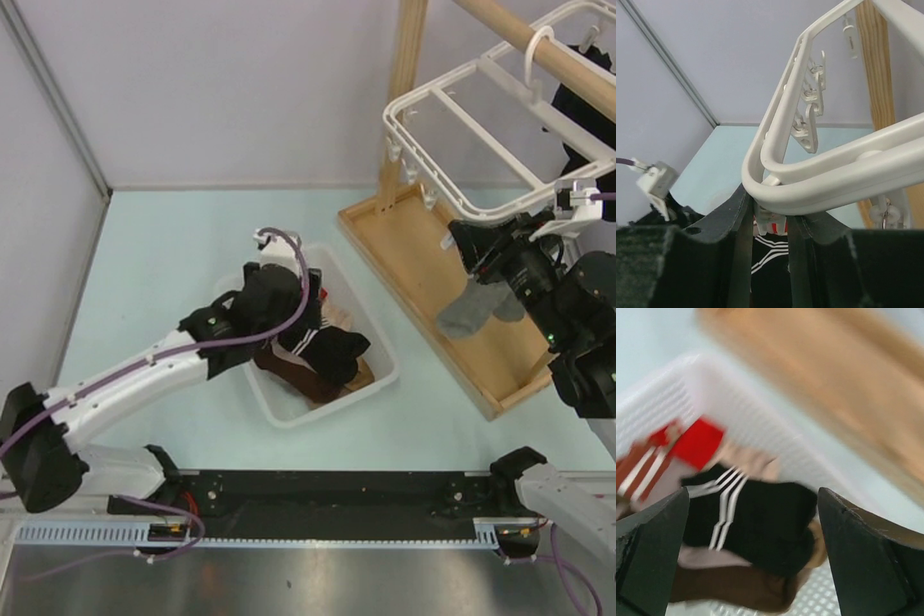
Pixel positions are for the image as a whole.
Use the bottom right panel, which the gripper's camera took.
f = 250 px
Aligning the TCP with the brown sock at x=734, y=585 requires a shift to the left.
